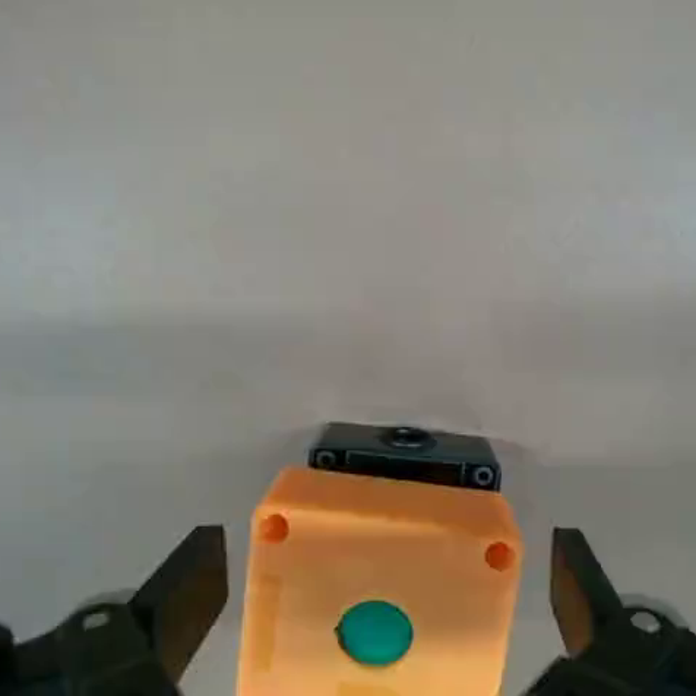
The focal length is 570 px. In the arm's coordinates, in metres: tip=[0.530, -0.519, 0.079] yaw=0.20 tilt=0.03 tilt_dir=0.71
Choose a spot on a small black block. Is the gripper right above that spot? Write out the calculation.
Small black block: pixel (404, 455)
Going straight down, the gripper lands at: (392, 537)
Gap right in the image ≈ 0.003 m
Gap up in the image ≈ 0.009 m
Image right, in the arm's axes = (cos(yaw), sin(yaw)) = (cos(0.20), sin(0.20)) = (0.980, 0.199)
Image up, in the arm's axes = (-sin(yaw), cos(yaw)) = (-0.199, 0.980)
Move = gap right × image right + gap up × image up = 0.003 × (0.980, 0.199) + 0.009 × (-0.199, 0.980) = (0.001, 0.009) m
New position = tip + move = (0.530, -0.519) + (0.001, 0.009) = (0.531, -0.510) m
Distance to move = √(0.001² + 0.009²) = 0.009 m
Lined up (within 0.02 m)? 0.009 < 0.02, so yes
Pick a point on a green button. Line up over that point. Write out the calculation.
Green button: pixel (377, 635)
Going straight down, the gripper lands at: (392, 537)
Gap right in the image ≈ -0.004 m
Gap up in the image ≈ -0.028 m
Image right, in the arm's axes = (cos(yaw), sin(yaw)) = (cos(0.20), sin(0.20)) = (0.980, 0.199)
Image up, in the arm's axes = (-sin(yaw), cos(yaw)) = (-0.199, 0.980)
Move = gap right × image right + gap up × image up = -0.004 × (0.980, 0.199) + (-0.028) × (-0.199, 0.980) = (0.002, -0.028) m
New position = tip + move = (0.530, -0.519) + (0.002, -0.028) = (0.532, -0.547) m
Distance to move = √(0.002² + (-0.028)²) = 0.028 m
Lined up before the move (within 0.02 m)? 0.028 ≥ 0.02, so no
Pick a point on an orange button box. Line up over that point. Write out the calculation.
Orange button box: pixel (383, 581)
Going straight down, the gripper lands at: (392, 537)
Gap right in the image ≈ -0.002 m
Gap up in the image ≈ -0.012 m
Image right, in the arm's axes = (cos(yaw), sin(yaw)) = (cos(0.20), sin(0.20)) = (0.980, 0.199)
Image up, in the arm's axes = (-sin(yaw), cos(yaw)) = (-0.199, 0.980)
Move = gap right × image right + gap up × image up = -0.002 × (0.980, 0.199) + (-0.012) × (-0.199, 0.980) = (0.000, -0.012) m
New position = tip + move = (0.530, -0.519) + (0.000, -0.012) = (0.530, -0.531) m
Distance to move = √(0.000² + (-0.012)²) = 0.012 m
Lined up before the move (within 0.02 m)? 0.012 < 0.02, so yes
